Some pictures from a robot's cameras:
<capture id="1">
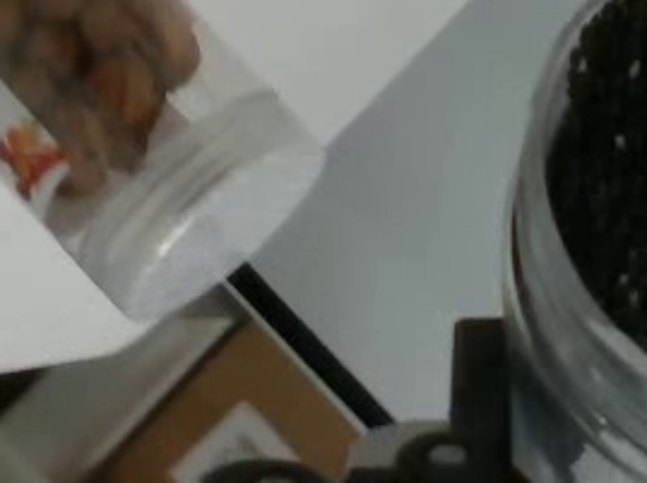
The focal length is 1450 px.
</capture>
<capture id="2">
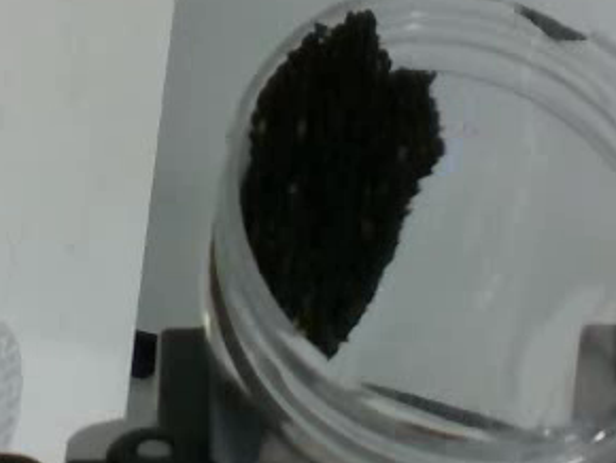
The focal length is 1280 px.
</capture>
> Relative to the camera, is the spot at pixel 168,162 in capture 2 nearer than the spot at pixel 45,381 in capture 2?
No.
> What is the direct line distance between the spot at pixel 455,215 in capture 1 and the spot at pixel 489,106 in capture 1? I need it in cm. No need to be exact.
Approximately 9 cm.
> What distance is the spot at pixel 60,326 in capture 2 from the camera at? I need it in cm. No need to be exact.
Approximately 73 cm.
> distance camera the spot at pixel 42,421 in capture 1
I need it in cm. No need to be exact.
Approximately 126 cm.
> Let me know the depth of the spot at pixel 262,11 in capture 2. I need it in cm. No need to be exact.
Approximately 111 cm.
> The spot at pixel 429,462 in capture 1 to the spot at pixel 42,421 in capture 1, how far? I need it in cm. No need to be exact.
Approximately 115 cm.
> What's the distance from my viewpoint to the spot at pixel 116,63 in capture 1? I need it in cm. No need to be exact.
Approximately 35 cm.
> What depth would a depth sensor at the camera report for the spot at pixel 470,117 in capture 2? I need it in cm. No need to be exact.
Approximately 19 cm.
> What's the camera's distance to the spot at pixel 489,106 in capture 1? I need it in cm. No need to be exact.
Approximately 111 cm.
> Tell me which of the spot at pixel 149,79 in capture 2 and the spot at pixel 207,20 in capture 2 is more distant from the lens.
The spot at pixel 207,20 in capture 2.
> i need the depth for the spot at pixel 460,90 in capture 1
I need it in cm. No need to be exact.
Approximately 112 cm.
